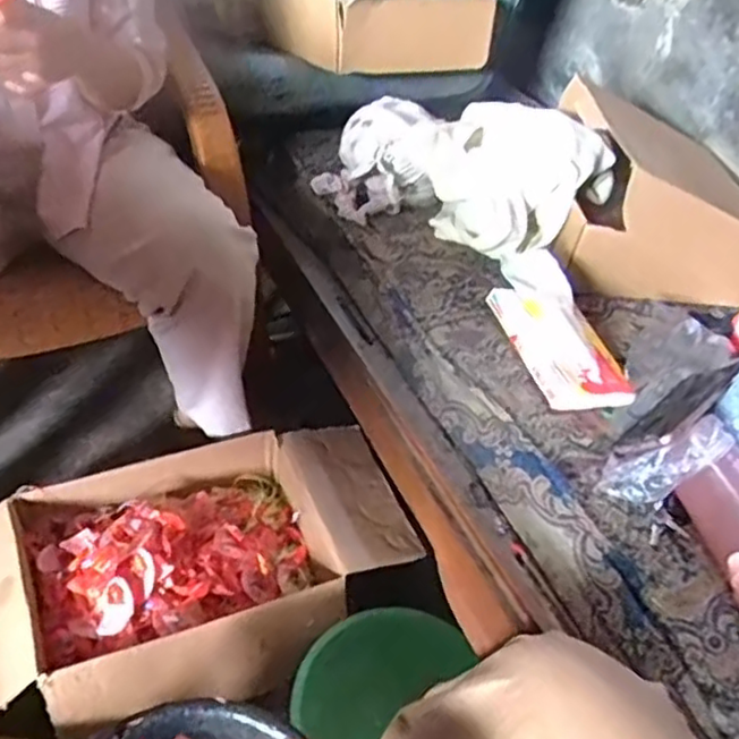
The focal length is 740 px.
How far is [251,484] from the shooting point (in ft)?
3.321

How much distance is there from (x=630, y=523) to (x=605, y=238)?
0.338 metres

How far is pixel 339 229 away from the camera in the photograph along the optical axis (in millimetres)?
952

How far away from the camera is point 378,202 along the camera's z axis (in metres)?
0.976

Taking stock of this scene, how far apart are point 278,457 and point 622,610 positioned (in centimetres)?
49.6

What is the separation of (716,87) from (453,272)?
0.427 metres

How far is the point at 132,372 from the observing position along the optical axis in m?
1.113

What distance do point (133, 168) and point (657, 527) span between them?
675 millimetres

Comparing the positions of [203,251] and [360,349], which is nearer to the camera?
[203,251]

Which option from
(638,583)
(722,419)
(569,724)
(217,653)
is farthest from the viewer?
(217,653)

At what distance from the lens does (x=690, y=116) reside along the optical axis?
1.034 m

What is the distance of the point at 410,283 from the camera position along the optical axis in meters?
0.890

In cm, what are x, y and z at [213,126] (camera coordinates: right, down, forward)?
(-19.9, -31.0, 94.2)

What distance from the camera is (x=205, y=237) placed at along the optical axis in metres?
0.771

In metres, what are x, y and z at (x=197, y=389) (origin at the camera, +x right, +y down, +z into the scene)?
(-0.219, 0.025, 0.941)

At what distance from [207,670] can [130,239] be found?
1.577 feet

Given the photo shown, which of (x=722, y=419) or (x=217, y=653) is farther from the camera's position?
(x=217, y=653)

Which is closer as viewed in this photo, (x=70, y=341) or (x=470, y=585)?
(x=470, y=585)

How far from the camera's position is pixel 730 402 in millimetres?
726

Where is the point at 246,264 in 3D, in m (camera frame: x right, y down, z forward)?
(-0.137, -0.117, 0.823)

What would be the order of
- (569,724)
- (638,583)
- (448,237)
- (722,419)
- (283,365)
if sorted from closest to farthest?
(569,724)
(638,583)
(722,419)
(448,237)
(283,365)

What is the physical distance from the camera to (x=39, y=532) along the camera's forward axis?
892 mm

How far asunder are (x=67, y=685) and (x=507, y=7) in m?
0.997
